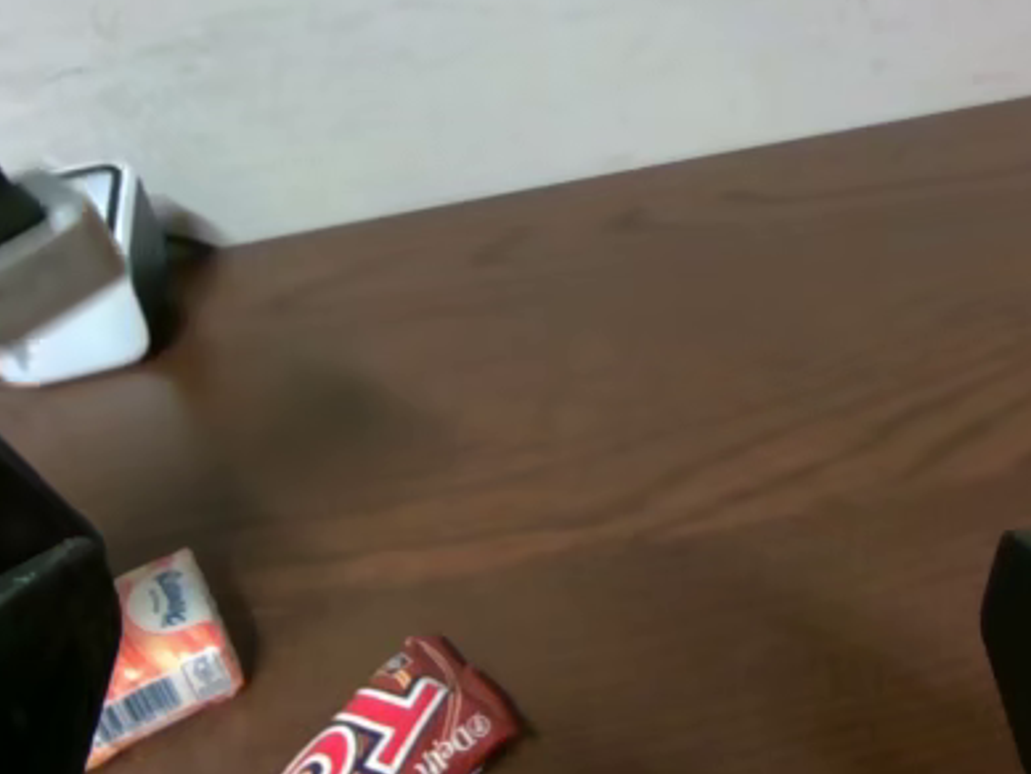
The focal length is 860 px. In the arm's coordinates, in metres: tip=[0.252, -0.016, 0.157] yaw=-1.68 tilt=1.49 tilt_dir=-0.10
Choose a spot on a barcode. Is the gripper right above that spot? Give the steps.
Barcode: pixel (152, 703)
Going straight down, the gripper lands: below the image
Offset right in the image: about -0.151 m
Offset up in the image: about 0.107 m
Image right, in the arm's axes = (cos(yaw), sin(yaw)) = (cos(-1.68), sin(-1.68)) = (-0.109, -0.994)
Image up, in the arm's axes = (-sin(yaw), cos(yaw)) = (0.994, -0.109)
Move = offset right * image right + offset up * image up = -0.151 * (-0.109, -0.994) + 0.107 * (0.994, -0.109) = (0.123, 0.138) m
New position = tip + move = (0.252, -0.016) + (0.123, 0.138) = (0.375, 0.122) m
Distance to move = sqrt(0.123^2 + 0.138^2) = 0.185 m
Lined up (within 0.02 m)? 0.185 >= 0.02, so no
